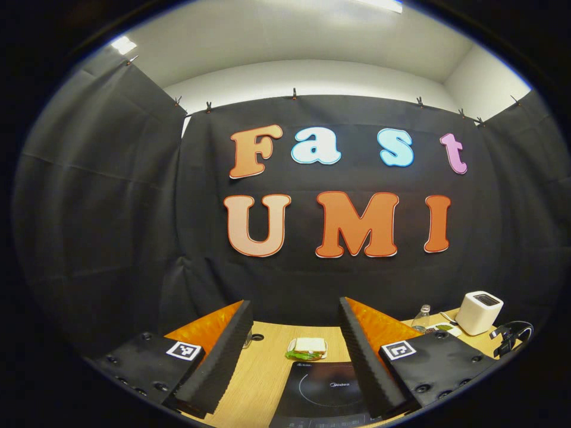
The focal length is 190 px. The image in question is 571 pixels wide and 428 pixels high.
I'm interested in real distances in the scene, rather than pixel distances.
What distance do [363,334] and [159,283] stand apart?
33.26 inches

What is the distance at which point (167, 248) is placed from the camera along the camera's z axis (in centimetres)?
72.5

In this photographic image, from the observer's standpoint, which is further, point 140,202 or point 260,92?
point 260,92

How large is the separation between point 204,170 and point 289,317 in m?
0.908

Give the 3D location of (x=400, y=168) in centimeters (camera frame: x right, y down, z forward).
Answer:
(49.9, -22.7, 68.8)

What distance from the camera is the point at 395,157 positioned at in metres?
0.698

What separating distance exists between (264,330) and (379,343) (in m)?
0.735

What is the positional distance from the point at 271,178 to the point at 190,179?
44.9 cm

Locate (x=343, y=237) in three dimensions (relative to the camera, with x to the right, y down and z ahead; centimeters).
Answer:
(22.5, 10.4, 70.3)

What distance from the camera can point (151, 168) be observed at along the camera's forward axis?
26.86 inches

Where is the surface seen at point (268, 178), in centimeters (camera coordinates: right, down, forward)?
(-7.4, -17.5, 80.5)

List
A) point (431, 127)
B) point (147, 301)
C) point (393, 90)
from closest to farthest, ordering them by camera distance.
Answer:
point (147, 301)
point (431, 127)
point (393, 90)

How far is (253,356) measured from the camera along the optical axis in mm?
441

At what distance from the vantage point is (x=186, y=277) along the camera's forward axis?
2.505ft

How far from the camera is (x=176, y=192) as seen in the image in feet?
2.831

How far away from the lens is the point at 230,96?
1019 millimetres

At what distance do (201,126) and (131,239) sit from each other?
0.827m

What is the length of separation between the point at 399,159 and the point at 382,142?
0.403ft

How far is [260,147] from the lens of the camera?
33.15 inches

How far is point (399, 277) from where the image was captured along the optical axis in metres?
0.643

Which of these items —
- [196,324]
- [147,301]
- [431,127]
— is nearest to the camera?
[196,324]

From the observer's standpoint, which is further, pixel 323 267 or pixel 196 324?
pixel 323 267
